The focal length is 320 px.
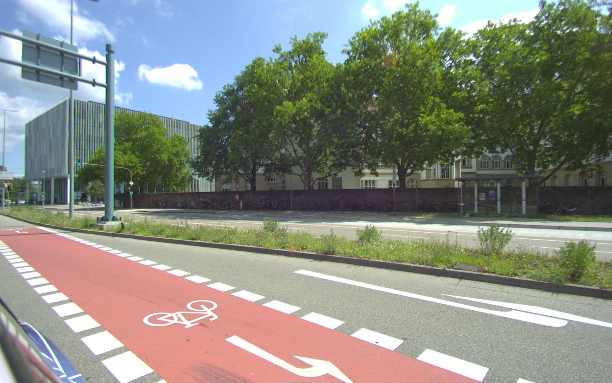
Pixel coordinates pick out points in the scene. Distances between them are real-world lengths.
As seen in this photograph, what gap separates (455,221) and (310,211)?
1751 centimetres

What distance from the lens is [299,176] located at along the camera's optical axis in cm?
3631

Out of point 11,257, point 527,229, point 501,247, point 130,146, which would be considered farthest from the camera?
point 130,146

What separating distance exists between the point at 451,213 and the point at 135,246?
22720mm

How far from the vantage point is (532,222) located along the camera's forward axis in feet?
55.0

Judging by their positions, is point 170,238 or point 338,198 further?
point 338,198

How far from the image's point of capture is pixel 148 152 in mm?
50211

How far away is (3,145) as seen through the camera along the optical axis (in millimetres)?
39052

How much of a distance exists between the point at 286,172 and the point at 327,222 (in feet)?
50.7

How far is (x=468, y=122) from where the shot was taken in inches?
1015

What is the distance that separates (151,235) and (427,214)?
64.1 feet

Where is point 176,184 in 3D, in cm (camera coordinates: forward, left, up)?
(5706, 2245, 102)

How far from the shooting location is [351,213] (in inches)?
1139

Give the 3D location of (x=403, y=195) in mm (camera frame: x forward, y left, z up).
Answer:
(30235, -9671, -431)

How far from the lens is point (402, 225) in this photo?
18.8 m

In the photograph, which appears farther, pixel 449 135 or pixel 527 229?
pixel 449 135

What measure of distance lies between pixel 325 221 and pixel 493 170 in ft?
172

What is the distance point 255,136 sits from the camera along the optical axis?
3059cm

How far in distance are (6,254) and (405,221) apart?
1854 centimetres

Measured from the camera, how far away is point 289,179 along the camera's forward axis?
1770 inches

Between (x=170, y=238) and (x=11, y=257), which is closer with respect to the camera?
(x=11, y=257)

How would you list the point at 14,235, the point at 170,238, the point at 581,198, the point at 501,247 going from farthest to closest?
the point at 581,198
the point at 14,235
the point at 170,238
the point at 501,247

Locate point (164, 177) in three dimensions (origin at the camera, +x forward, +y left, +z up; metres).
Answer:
(58.25, 25.03, 2.19)
